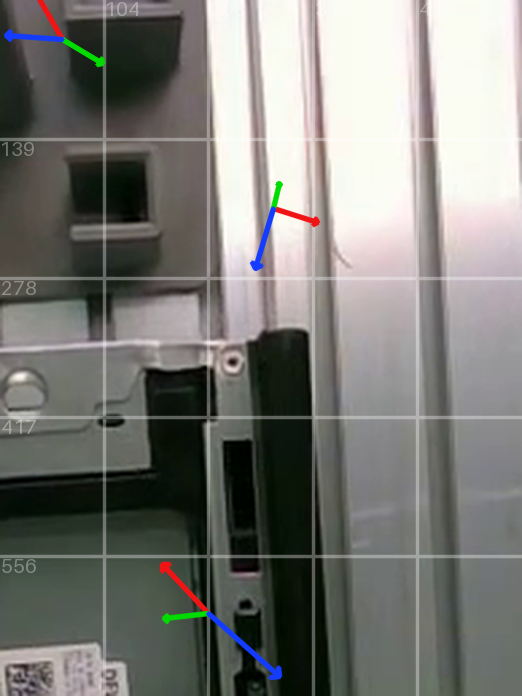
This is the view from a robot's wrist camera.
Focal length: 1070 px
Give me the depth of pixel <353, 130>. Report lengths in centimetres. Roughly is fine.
40 cm
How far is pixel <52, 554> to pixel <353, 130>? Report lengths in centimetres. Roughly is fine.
23 cm
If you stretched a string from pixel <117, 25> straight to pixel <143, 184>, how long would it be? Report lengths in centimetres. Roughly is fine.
5 cm
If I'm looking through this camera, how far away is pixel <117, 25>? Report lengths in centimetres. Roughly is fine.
35 cm
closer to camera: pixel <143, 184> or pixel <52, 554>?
pixel <52, 554>
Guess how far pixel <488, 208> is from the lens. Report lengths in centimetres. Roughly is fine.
40 cm
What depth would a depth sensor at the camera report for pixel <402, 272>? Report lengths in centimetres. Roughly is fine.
40 cm
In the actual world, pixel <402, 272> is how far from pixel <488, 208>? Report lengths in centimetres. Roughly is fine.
4 cm
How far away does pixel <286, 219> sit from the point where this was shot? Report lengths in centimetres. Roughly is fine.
39 cm
